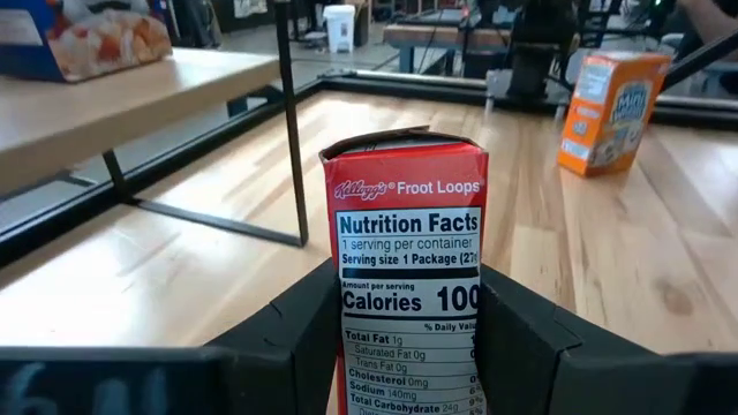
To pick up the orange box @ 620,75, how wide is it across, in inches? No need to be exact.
My estimate is 3 inches.

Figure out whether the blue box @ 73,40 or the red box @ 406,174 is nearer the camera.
It looks like the red box is nearer.

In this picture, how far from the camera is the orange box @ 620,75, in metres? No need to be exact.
I'd say 0.36 metres.

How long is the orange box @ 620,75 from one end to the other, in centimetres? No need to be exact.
Around 13 centimetres, longest side.

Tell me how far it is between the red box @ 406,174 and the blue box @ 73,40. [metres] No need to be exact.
Roughly 0.18 metres in a straight line.

